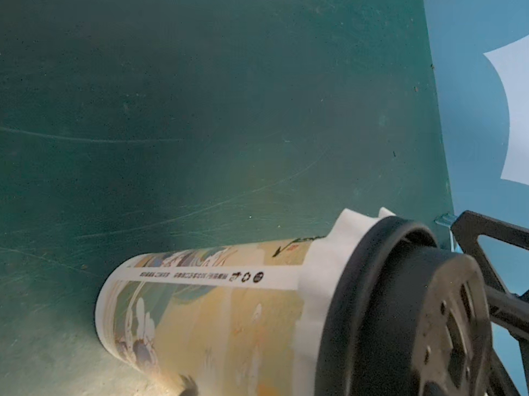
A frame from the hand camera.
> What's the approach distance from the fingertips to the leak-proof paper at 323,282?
About 0.016 m.
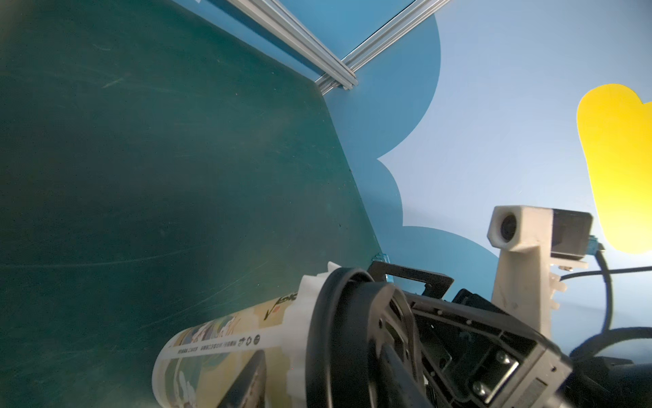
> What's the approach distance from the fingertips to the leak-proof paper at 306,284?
About 0.025 m.
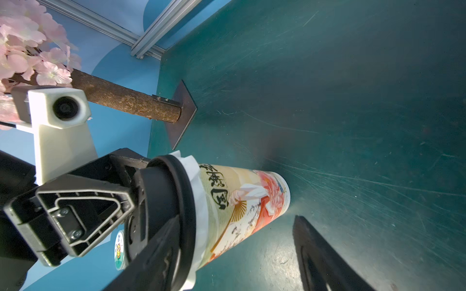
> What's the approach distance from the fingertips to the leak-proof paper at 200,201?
About 0.019 m.
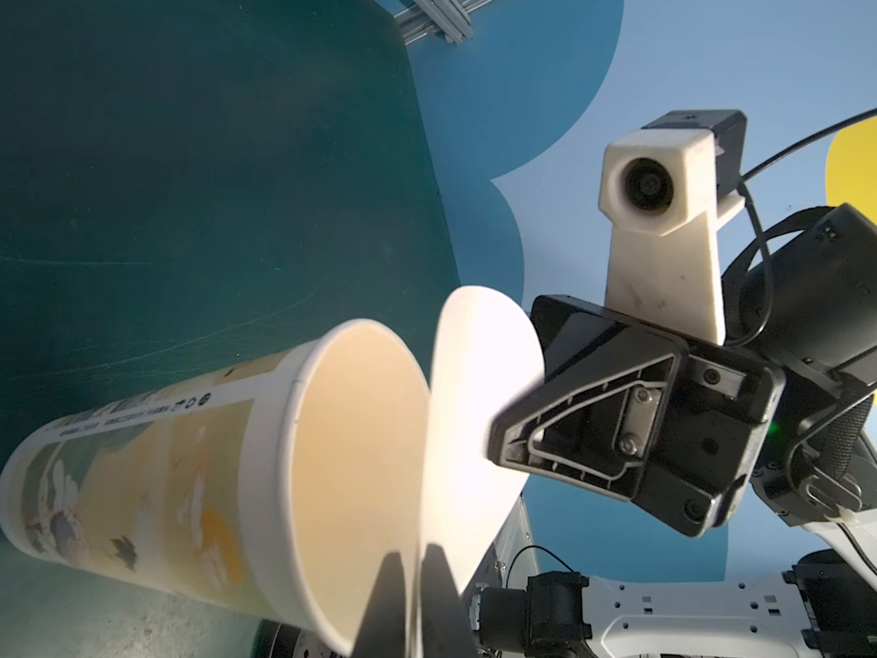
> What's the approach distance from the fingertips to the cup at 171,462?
About 0.028 m.
